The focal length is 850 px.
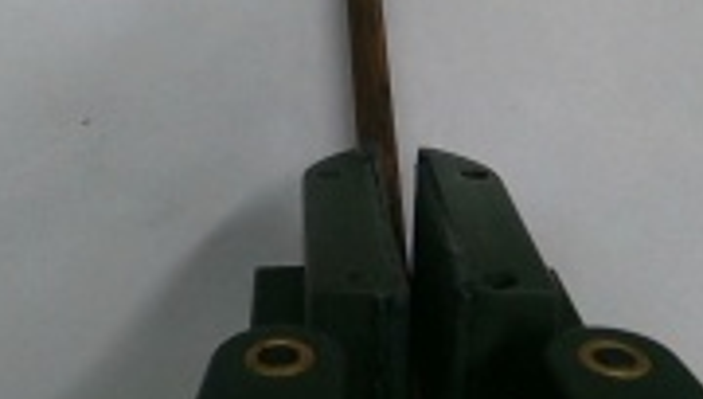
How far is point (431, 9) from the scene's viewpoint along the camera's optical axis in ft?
0.44

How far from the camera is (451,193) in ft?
0.30

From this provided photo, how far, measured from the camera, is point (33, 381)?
4.32 inches

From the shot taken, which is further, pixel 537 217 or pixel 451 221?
pixel 537 217

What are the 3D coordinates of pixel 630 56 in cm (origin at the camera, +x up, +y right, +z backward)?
(2.3, 4.4, -13.5)

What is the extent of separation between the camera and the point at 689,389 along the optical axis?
0.222ft

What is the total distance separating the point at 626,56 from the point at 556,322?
0.07m

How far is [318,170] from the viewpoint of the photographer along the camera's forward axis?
0.10 m

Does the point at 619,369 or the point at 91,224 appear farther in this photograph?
the point at 91,224

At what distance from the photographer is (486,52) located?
13.2 centimetres

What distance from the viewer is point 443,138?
12.7 centimetres

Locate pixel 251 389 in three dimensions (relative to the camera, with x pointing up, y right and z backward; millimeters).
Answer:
(-15, -8, -67)

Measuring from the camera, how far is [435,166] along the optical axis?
95 mm

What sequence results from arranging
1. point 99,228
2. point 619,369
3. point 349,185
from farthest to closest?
point 99,228 → point 349,185 → point 619,369

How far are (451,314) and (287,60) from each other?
0.06 m

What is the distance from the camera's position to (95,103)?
123 millimetres

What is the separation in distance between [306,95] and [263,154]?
11mm

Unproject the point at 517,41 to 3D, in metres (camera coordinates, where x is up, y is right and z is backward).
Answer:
(0.025, 0.026, -0.134)

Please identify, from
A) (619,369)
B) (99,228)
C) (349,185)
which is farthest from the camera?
(99,228)

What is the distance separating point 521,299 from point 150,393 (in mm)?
57

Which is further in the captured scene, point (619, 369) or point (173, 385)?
point (173, 385)

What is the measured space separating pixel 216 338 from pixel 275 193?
0.87 inches

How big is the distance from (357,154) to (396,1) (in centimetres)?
3.9
